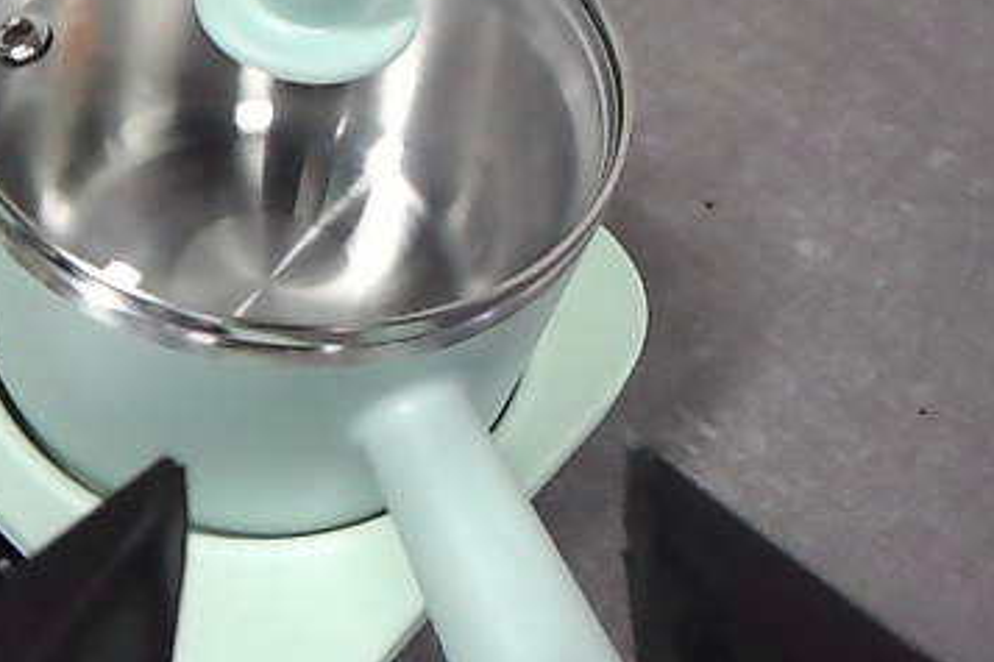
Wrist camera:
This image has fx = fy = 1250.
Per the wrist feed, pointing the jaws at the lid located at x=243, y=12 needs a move up.
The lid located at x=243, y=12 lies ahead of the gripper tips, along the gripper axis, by 16 centimetres.
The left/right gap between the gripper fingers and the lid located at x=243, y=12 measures 3 centimetres left.
